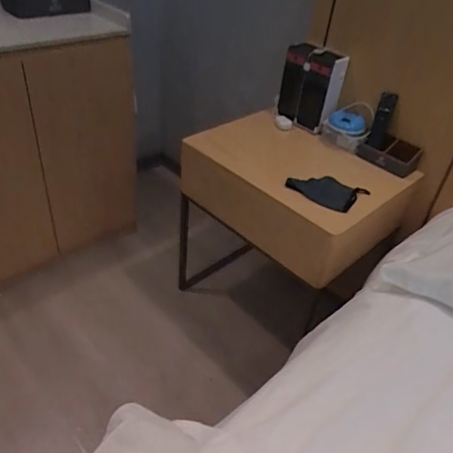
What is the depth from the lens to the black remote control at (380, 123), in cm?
130.3
